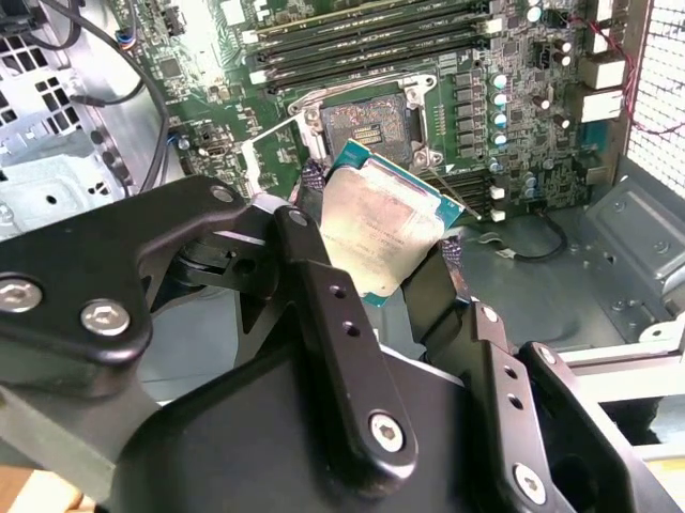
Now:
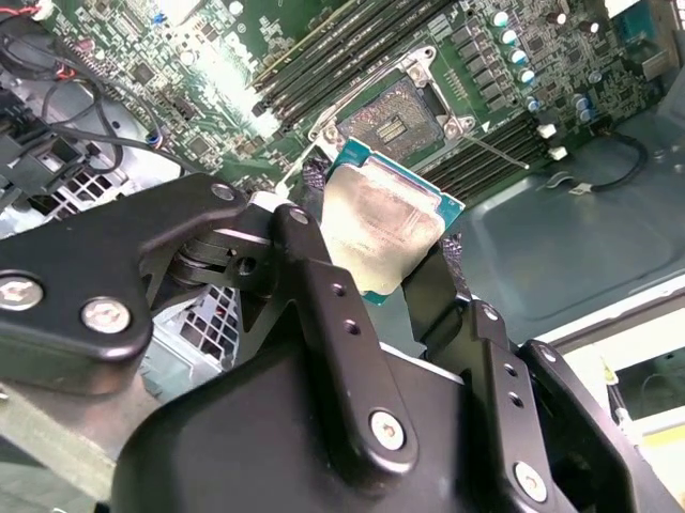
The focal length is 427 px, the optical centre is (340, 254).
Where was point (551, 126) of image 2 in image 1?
[502, 190]
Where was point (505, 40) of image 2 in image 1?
[496, 101]
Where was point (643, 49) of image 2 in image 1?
[590, 158]
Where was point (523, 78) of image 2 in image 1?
[496, 140]
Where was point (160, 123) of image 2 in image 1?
[137, 24]
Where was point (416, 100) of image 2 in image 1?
[401, 119]
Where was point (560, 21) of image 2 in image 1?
[543, 106]
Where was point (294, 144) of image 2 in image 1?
[271, 110]
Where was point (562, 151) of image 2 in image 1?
[502, 215]
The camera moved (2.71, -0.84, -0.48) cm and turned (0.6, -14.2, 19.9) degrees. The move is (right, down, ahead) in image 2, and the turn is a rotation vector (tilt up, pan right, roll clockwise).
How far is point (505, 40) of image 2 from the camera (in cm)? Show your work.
Same point in image 1: (496, 101)
Lens distortion: small
With the camera's turn undone = (496, 101) rotated by (-0.6, 14.2, -19.9) degrees = (555, 21)
Parallax in x = 555 − 505 = 50 px
Pixels from centre = 555 − 340 = 215 px
Depth = (focal length × move right − pixels from centre × move ahead) / parallax = (427 × 2.71 − 215 × (-0.48)) / 50 = (1157.17 − (-103.2)) / 50 = 1260.37 / 50 = 25.2 cm
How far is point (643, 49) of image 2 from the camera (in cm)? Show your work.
Same point in image 1: (590, 158)
Lens distortion: small
With the camera's turn undone = (590, 158) rotated by (-0.6, 14.2, -19.9) degrees = (695, 30)
Parallax in x = 695 − 643 = 52 px
Pixels from centre = 695 − 340 = 355 px
Depth = (focal length × move right − pixels from centre × move ahead) / parallax = (427 × 2.71 − 355 × (-0.48)) / 52 = (1157.17 − (-170.4)) / 52 = 1327.57 / 52 = 25.5 cm
